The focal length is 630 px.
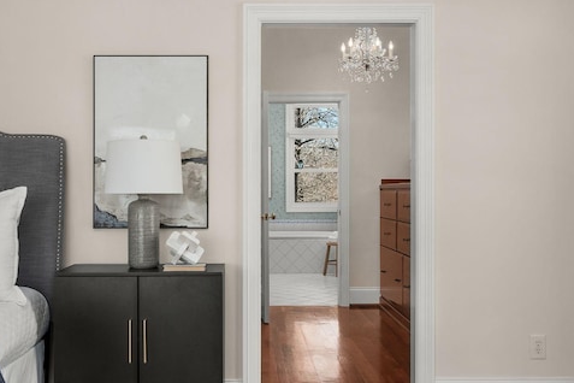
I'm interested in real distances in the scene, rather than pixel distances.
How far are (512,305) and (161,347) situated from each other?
1.79 meters

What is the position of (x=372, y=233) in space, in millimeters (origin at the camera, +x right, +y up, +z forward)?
(888, -432, 6558)

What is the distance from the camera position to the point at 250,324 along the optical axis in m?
3.20

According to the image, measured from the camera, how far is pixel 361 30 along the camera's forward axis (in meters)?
5.98

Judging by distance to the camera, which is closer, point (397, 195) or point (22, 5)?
point (22, 5)

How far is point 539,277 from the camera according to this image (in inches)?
129

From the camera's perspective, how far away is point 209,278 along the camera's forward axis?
2.84 meters

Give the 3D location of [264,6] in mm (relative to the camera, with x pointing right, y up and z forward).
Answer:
(-117, 943, 3241)

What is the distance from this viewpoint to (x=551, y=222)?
3.29 metres

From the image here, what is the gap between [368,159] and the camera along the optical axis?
655 centimetres

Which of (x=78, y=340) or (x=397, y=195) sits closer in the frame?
(x=78, y=340)

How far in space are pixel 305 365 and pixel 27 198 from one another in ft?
6.92

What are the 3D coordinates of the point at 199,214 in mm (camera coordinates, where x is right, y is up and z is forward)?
(-453, -121, 3241)

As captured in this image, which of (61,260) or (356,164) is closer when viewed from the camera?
(61,260)

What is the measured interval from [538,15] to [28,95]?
2.65 meters

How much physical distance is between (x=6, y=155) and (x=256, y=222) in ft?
4.21

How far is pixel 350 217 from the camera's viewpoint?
6.51 meters

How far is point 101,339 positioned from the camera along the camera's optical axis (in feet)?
9.23

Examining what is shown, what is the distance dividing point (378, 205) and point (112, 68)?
12.7ft

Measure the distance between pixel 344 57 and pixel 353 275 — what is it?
2.20 metres

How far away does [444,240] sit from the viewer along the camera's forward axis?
3270mm
